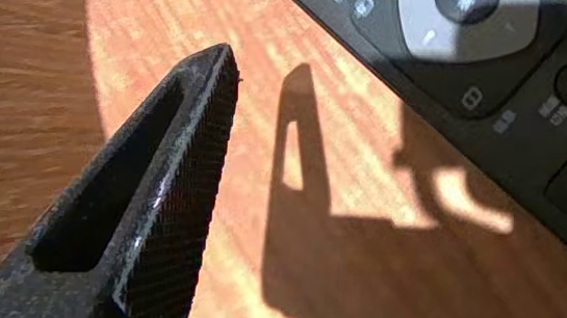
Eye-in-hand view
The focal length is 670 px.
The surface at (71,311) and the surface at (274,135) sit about 0.108 m from each other.
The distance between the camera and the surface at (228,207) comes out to 0.185 m.
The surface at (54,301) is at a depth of 0.076 m.
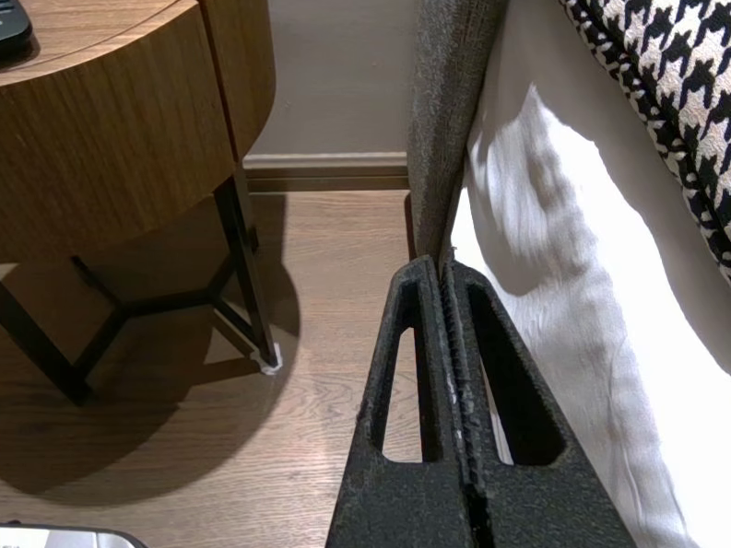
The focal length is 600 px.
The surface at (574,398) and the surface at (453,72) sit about 0.366 m from each other.
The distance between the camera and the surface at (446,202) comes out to 0.783 m.
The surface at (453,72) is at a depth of 0.587 m.
